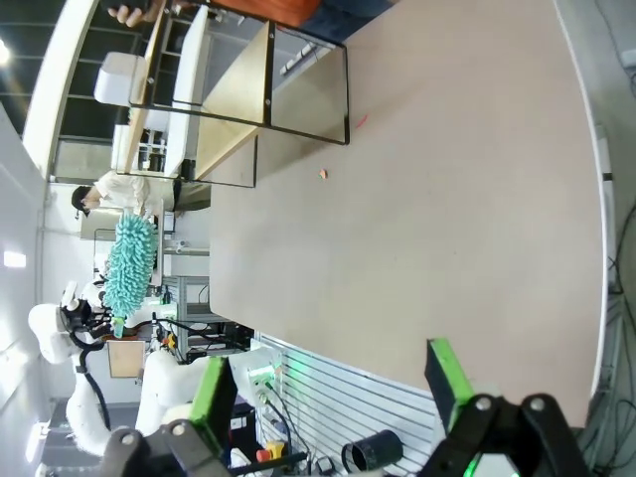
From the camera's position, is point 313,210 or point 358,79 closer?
point 358,79

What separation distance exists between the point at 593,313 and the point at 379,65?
18.93 inches

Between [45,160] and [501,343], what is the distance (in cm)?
642.5

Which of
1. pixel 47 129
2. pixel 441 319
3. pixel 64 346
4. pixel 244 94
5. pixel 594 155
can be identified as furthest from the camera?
pixel 47 129

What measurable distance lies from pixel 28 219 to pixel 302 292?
5.44 metres

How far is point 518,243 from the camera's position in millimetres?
343

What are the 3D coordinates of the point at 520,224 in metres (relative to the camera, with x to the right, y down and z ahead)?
(0.217, -0.022, 0.342)

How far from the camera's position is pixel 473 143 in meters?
0.39

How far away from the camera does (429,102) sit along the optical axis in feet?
1.47

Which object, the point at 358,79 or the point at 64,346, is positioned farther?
the point at 64,346

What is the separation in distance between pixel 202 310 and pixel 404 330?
8.616 ft

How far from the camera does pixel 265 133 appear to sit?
89.2 cm

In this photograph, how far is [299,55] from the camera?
7.654 feet

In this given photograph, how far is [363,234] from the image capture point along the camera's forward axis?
56.3 centimetres

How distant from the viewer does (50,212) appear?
4820mm

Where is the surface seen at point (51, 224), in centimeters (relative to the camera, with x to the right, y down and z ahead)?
(-453.9, -35.3, 485.4)

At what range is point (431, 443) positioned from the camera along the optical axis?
580 mm

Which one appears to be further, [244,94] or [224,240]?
[224,240]

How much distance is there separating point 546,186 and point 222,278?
3.290 feet

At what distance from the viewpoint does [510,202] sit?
1.158 ft

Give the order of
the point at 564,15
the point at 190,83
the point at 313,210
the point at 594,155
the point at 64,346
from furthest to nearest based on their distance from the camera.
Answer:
the point at 190,83
the point at 564,15
the point at 64,346
the point at 313,210
the point at 594,155

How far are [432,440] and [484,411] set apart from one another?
59.3 centimetres

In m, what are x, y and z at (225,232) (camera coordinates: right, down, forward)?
(-0.299, -0.041, 1.114)
